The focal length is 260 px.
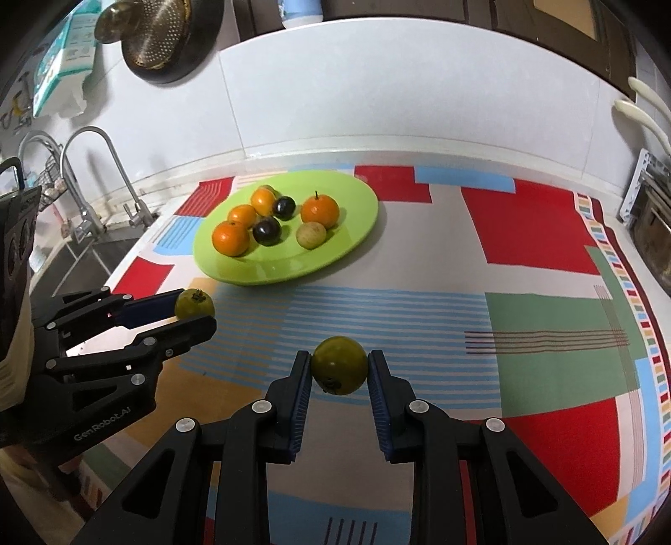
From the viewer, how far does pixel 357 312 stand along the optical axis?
0.202 m

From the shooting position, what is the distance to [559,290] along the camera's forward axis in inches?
7.33

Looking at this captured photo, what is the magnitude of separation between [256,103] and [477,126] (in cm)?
32.3

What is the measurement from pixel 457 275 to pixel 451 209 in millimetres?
112

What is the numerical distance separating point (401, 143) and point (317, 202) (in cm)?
17.9

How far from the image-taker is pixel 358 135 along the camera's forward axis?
12.87 inches

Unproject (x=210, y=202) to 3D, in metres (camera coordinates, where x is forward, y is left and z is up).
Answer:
(0.364, 0.208, 0.138)

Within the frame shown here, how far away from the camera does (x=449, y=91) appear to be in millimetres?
245

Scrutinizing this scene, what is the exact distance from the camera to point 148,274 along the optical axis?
0.880 ft

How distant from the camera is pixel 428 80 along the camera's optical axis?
0.791 ft

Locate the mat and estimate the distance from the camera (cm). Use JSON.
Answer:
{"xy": [533, 218], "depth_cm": 25.7}

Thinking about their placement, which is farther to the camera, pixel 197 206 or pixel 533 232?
pixel 197 206

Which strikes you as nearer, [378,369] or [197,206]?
[378,369]

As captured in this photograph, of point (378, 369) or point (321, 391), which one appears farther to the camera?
point (321, 391)

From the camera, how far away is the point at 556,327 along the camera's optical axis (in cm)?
16.4

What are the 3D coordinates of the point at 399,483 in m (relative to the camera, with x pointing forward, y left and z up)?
(0.117, -0.035, -0.114)

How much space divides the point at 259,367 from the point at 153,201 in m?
0.517

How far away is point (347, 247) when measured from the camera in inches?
8.83
